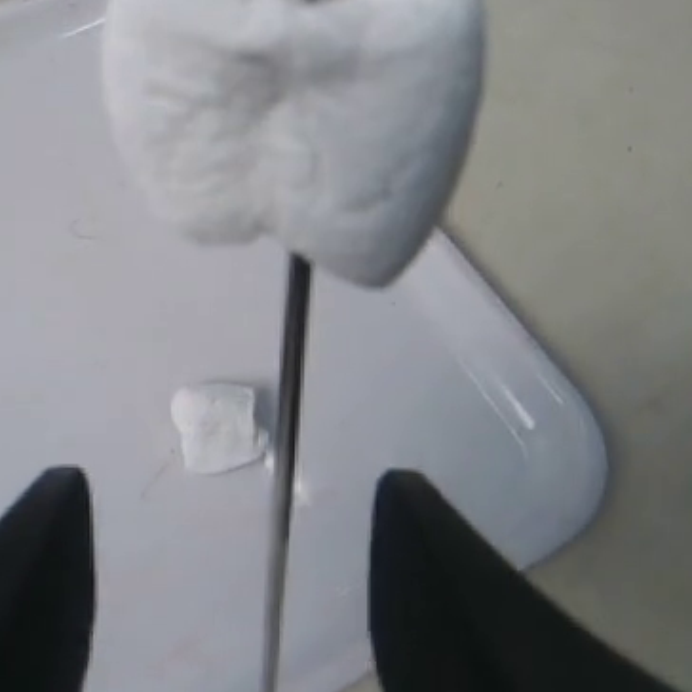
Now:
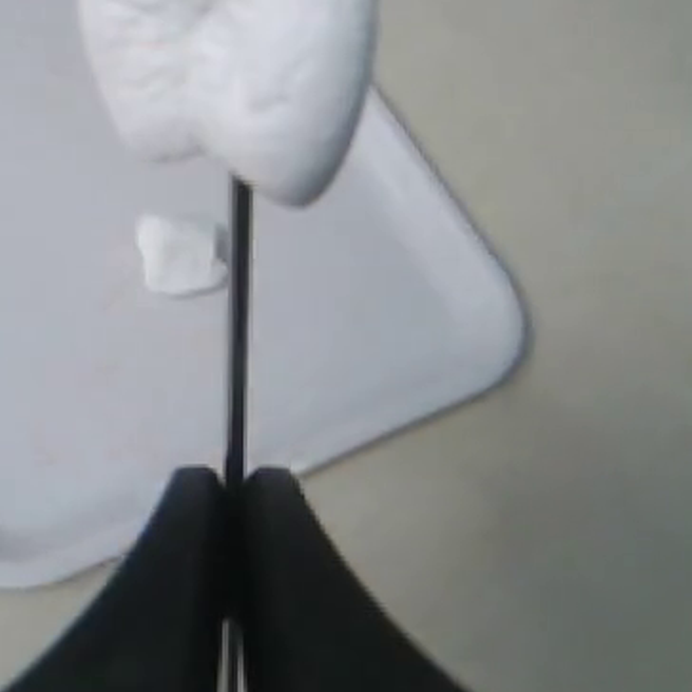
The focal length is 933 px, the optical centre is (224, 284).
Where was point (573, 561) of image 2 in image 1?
out of view
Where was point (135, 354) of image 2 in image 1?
[183, 546]
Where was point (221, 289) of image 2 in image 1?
[263, 461]
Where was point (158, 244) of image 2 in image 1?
[196, 419]
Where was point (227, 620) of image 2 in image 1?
on the gripper
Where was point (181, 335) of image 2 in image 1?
[229, 517]
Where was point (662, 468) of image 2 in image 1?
out of view
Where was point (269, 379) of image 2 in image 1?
[327, 557]
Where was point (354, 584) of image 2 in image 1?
on the gripper
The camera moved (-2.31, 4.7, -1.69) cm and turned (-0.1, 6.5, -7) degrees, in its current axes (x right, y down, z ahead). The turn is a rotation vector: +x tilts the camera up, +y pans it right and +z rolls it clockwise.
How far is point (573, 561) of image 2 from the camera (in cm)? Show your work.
In image 1: out of view, so can't triangulate
Estimated depth: about 26.1 cm
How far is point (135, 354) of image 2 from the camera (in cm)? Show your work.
In image 1: (183, 546)
Lens distortion: small
Corrected for the turn = (183, 546) rotated by (0.1, -6.5, 7) degrees = (44, 534)
Shift in y = 534 - 354 = 180 px
Pixels from centre = 534 - 284 = 250 px
Depth = (focal length * move down - pixels from centre * move ahead) / shift = (933 * 4.7 - 250 * (-1.69)) / 180 = (4385.1 - (-422.5)) / 180 = 4807.6 / 180 = 26.7 cm
